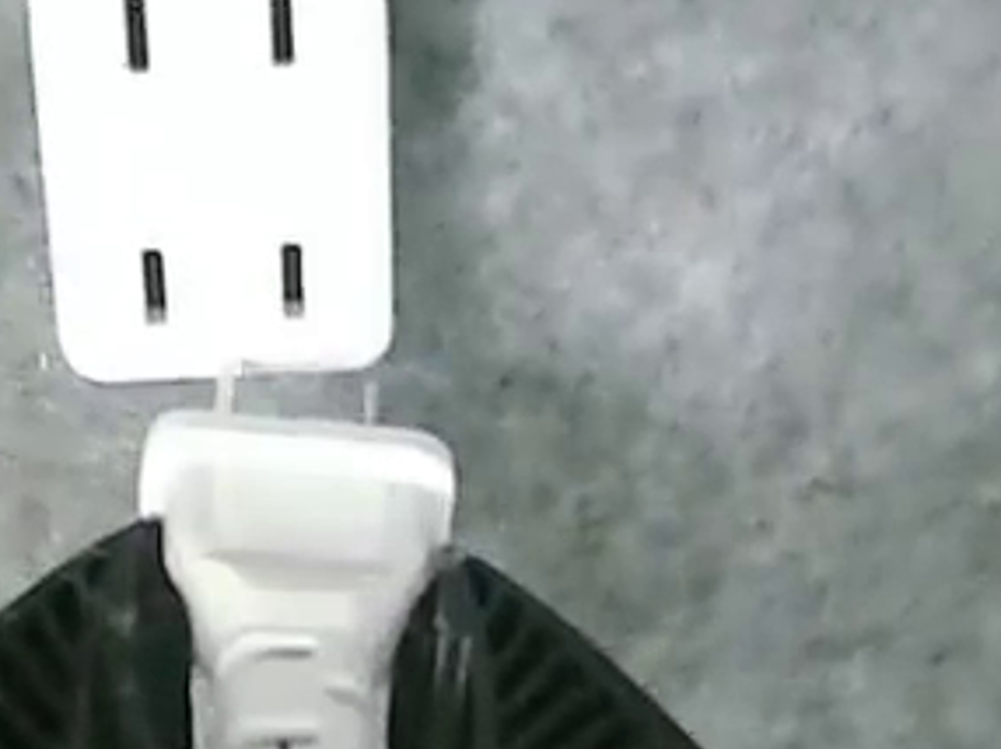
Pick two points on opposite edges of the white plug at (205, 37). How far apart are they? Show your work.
Real size ≈ 2.9 cm
Opposite edges: (33, 40), (386, 34)
Size in pixels = √((386 − 33)² + (40 − 34)²) = 353 px
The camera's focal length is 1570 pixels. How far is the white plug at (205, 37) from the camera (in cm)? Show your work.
Distance from the camera = focal length × real size / size in pixels = 1570 × 2.9 / 353 = 12.9 cm
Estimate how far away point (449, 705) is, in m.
0.119
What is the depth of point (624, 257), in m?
0.162
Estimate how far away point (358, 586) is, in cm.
12.7
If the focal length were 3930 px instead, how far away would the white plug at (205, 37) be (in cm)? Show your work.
Distance from the camera = focal length × real size / size in pixels = 3930 × 2.9 / 353 = 32.3 cm
